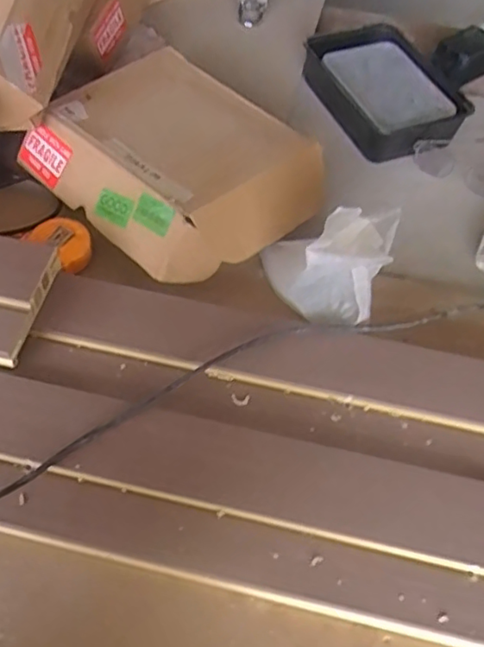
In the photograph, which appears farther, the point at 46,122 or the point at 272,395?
the point at 46,122

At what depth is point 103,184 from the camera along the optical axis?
24.82 inches

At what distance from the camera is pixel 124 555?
1.527 ft

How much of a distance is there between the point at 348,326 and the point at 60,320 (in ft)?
0.913

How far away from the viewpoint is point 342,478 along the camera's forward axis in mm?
501

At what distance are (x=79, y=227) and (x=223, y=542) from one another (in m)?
0.357

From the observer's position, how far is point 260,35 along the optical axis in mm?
970

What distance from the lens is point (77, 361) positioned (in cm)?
54.7

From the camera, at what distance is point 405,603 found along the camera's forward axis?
1.505ft

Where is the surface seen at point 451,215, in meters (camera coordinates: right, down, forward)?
(0.258, -0.134, 0.748)

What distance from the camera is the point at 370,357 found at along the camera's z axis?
582mm

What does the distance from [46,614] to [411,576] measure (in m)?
0.276

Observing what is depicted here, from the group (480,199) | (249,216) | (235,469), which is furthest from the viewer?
(480,199)

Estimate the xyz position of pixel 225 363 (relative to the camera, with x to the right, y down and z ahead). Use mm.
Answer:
(-16, 36, 547)

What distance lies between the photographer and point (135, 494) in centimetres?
48.1

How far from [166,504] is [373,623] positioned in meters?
0.175

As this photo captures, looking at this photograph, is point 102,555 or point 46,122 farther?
point 46,122

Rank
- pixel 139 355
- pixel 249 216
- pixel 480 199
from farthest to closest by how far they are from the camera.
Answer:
pixel 480 199, pixel 249 216, pixel 139 355

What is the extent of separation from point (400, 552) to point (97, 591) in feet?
0.766

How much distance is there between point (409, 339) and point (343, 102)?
36.8 centimetres

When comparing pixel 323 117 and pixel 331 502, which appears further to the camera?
pixel 323 117

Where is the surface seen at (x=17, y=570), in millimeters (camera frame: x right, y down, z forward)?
(-173, 190, 459)

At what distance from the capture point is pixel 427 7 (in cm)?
206.3
